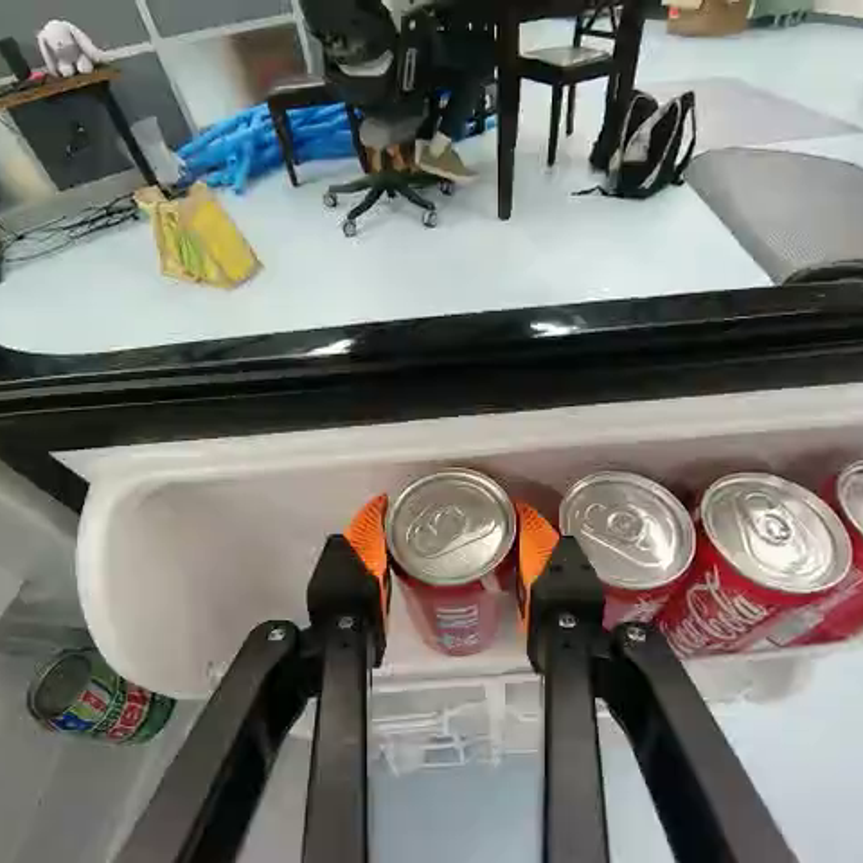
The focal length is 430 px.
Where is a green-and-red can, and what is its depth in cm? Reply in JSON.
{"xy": [103, 698], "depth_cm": 35.2}
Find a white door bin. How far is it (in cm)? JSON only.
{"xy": [204, 574], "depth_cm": 19.5}
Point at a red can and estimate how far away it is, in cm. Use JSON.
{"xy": [452, 563], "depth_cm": 16.4}
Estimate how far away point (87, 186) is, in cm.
241.4
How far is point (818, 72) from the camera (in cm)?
347.1
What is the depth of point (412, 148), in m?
2.182
